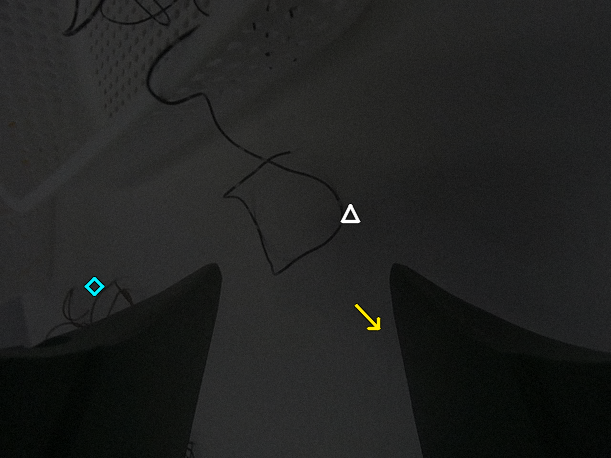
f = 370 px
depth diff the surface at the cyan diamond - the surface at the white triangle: 21.3 cm
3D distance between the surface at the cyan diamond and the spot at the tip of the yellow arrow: 34.6 cm
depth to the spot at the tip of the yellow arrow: 19.5 cm
